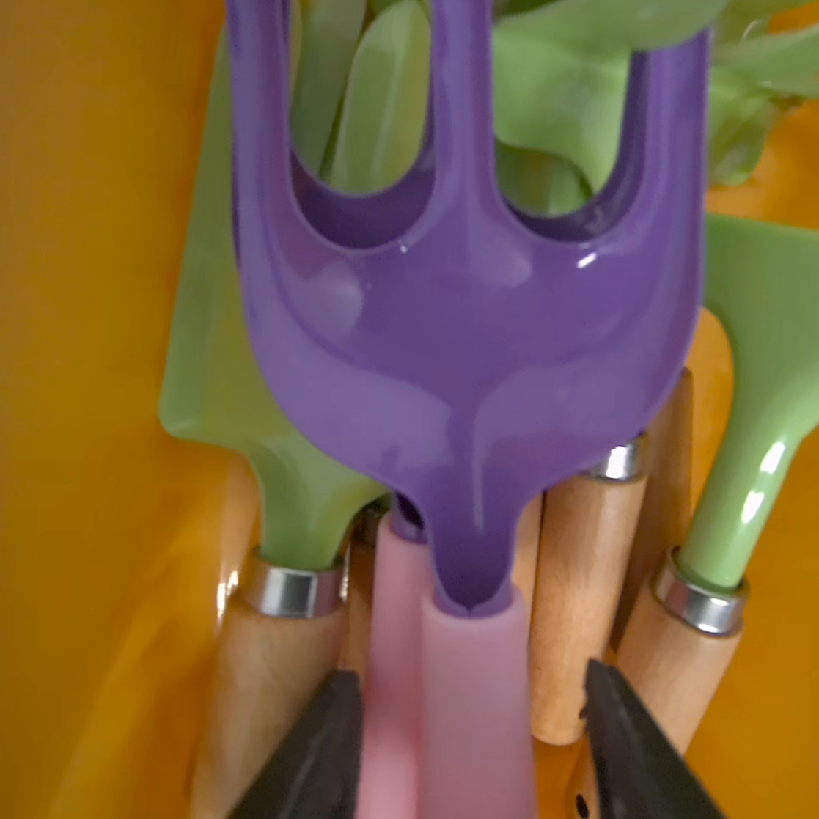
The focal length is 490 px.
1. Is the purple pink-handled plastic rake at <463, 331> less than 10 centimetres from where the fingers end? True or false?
True.
